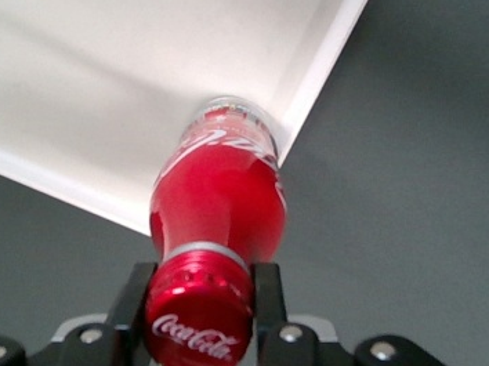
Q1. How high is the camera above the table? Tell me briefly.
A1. The lens's height over the table is 30.0 cm.

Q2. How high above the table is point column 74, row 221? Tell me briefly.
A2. Point column 74, row 221 is 0.0 cm above the table.

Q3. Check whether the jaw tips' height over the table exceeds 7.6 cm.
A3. yes

